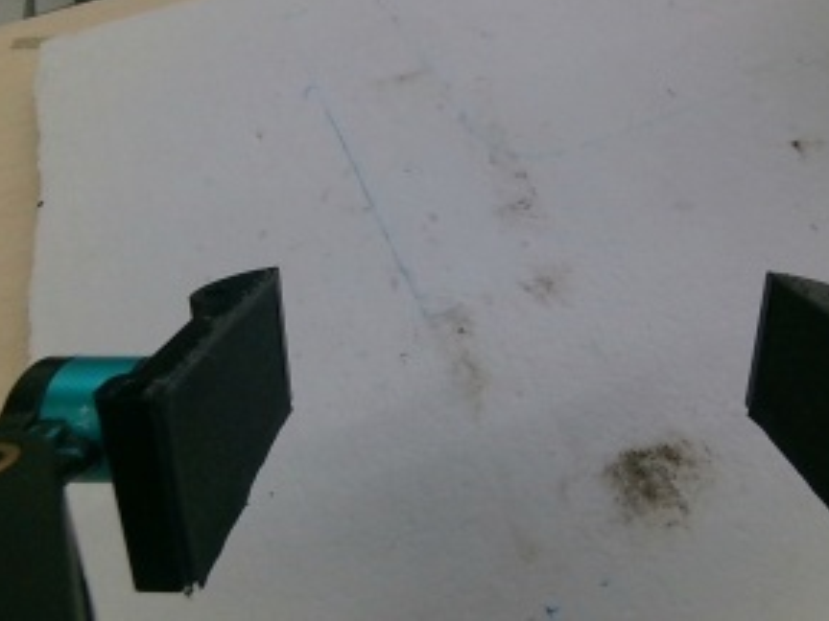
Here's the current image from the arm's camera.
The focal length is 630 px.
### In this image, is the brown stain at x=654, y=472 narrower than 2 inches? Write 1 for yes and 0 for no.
1

